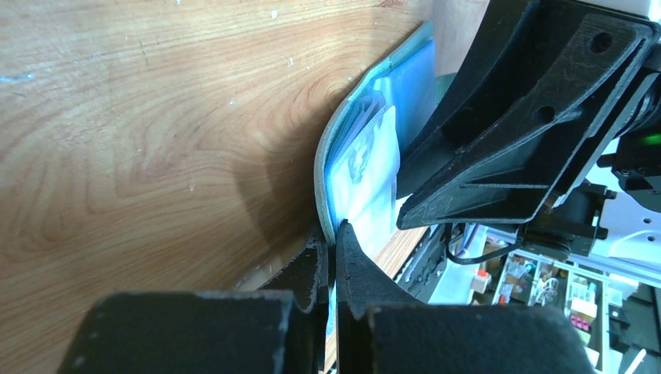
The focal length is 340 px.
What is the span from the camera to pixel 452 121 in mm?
173

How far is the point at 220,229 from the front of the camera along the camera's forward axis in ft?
0.353

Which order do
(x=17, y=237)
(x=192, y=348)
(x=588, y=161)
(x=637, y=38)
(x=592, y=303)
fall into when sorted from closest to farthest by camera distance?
(x=192, y=348)
(x=17, y=237)
(x=637, y=38)
(x=588, y=161)
(x=592, y=303)

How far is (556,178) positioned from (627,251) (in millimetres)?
283

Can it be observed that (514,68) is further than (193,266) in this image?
Yes

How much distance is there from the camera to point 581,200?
1.230 ft

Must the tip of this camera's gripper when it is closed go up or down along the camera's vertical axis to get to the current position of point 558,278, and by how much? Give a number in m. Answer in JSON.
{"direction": "down", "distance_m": 1.158}

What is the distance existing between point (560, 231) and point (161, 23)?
42.5 cm

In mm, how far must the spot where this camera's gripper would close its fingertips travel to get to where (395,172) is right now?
49

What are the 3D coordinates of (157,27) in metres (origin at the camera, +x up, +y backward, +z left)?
(0.037, -0.076, 0.041)

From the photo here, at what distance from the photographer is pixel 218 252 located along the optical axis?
110 mm

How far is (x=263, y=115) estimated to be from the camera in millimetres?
111

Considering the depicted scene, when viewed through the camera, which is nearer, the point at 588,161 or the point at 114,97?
the point at 114,97

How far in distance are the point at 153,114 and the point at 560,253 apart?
44.5cm

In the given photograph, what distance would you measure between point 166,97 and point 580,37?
0.512ft

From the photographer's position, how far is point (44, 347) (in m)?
0.074

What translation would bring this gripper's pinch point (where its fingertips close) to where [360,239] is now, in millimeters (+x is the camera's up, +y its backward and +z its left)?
(-6, -14, -13)

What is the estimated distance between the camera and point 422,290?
0.362 meters

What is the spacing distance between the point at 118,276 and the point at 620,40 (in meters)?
0.186

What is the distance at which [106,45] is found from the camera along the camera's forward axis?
69 millimetres

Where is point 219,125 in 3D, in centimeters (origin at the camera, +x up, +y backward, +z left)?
(1.9, -9.8, 3.4)

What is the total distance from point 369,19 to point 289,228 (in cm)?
9.8

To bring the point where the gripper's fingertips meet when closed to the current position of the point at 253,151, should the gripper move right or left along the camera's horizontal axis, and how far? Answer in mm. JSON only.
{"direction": "left", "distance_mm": 26}

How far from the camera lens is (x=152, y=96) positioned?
3.13 inches

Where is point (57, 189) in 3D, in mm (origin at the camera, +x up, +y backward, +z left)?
(0, -68, 57)

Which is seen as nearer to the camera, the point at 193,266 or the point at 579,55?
the point at 193,266

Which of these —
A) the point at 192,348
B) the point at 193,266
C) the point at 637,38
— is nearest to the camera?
the point at 192,348
